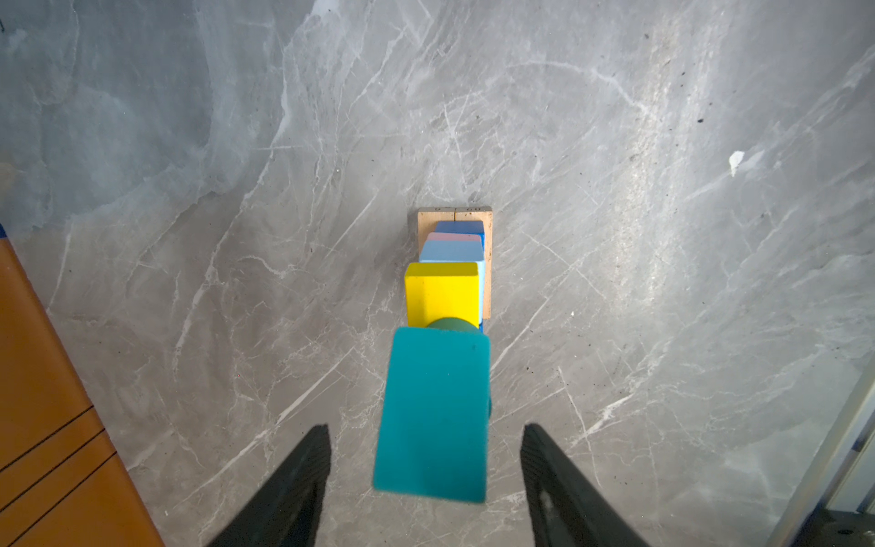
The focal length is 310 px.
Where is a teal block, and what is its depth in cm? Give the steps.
Pixel: (435, 401)
Edges: (382, 408), (488, 418)
Span in the image = √((488 − 382)² + (418 − 408)²) = 106 px
Real span ≈ 2.9 cm
Depth = focal length × real span ÷ span in the image = 310 × 2.9 ÷ 106 = 8.5 cm
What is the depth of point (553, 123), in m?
0.189
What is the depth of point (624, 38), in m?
0.171
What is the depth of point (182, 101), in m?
0.216
